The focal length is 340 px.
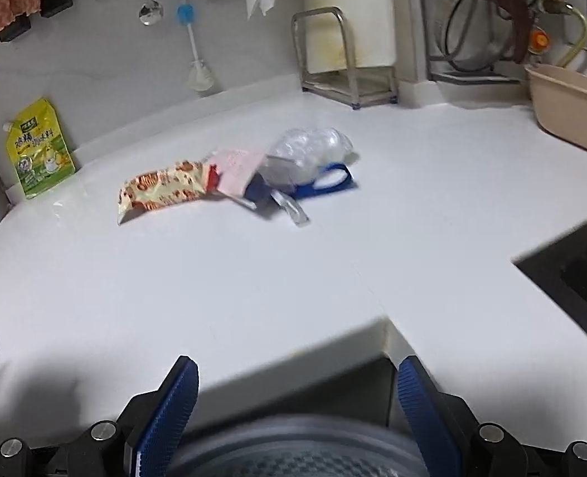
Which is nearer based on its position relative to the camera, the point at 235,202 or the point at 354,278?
the point at 354,278

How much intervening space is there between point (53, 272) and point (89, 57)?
1.495 ft

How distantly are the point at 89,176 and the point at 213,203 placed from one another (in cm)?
34.8

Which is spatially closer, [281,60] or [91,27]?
[91,27]

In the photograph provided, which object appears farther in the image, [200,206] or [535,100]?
[535,100]

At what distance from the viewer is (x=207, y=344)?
7.07 inches

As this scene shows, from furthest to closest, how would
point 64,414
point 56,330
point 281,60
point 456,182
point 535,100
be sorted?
point 281,60
point 535,100
point 456,182
point 56,330
point 64,414

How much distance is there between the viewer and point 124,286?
237 millimetres

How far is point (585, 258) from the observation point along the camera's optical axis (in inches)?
7.06

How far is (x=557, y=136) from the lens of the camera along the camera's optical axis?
0.357 m

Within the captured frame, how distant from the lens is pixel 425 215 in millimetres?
244

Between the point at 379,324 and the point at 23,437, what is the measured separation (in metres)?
0.231

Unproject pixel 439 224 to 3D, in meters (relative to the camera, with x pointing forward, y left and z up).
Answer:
(0.233, -0.105, 0.012)

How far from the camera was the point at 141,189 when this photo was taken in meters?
0.314

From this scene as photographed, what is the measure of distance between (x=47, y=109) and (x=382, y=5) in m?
0.600

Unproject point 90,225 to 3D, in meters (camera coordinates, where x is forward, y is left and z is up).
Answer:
(0.342, 0.231, 0.021)

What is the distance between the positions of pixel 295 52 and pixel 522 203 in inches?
21.82

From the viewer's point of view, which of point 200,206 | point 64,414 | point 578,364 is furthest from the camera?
point 200,206

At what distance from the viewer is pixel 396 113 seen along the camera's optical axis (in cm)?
46.3

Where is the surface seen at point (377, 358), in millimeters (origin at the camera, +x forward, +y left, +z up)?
(198, -52, -73)

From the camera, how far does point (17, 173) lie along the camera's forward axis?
1.675 feet

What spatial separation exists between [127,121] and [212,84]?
0.590ft

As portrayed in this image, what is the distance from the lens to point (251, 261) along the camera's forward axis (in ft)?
0.763
